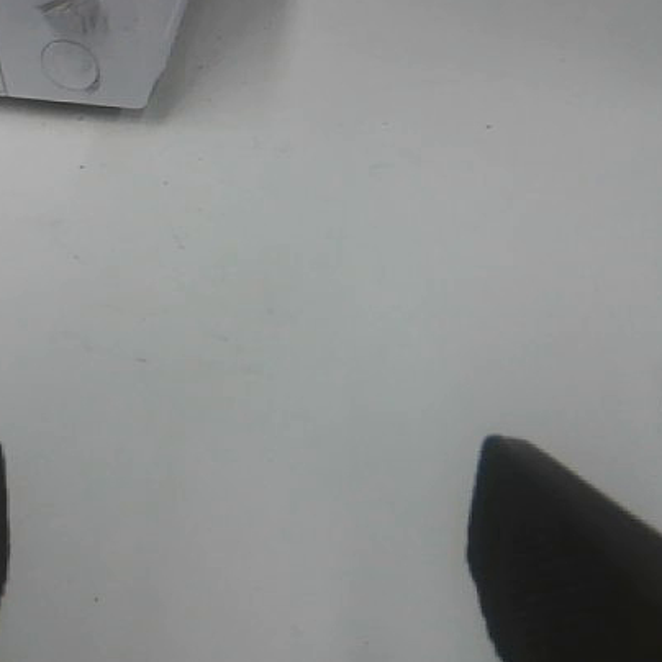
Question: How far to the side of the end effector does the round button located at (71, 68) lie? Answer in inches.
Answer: 3.7 inches to the left.

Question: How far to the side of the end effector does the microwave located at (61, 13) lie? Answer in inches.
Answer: 3.7 inches to the left.

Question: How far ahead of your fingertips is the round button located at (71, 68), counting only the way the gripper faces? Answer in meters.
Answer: About 0.422 meters.

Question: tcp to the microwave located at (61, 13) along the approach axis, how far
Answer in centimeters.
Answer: About 40.2 centimeters.

